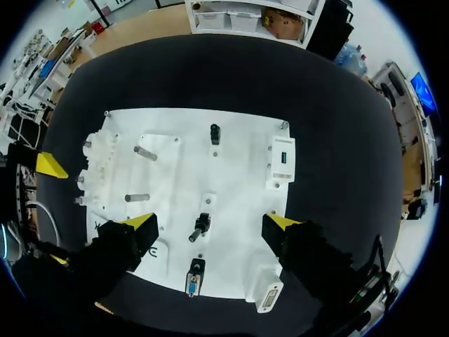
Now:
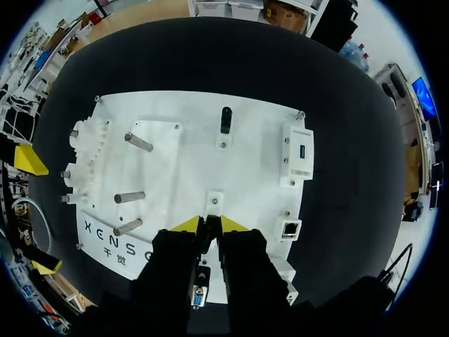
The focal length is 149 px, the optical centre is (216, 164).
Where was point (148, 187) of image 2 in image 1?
[152, 190]
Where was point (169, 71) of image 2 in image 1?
[169, 90]
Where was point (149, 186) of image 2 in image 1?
[153, 189]
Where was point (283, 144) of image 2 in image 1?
[267, 152]
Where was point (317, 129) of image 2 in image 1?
[302, 137]
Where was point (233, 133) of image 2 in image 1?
[224, 144]
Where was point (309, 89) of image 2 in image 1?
[295, 100]
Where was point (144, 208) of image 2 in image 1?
[148, 208]
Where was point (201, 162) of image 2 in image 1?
[197, 169]
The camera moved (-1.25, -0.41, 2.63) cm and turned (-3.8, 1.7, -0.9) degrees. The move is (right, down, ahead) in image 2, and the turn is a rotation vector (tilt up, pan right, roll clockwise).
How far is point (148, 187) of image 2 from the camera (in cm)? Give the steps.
In image 1: (152, 190)
Lens distortion: too large to triangulate
Estimated depth ≈ 14.0 cm
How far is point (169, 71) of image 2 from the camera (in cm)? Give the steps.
In image 1: (169, 90)
Lens distortion: too large to triangulate
Estimated depth ≈ 16.4 cm
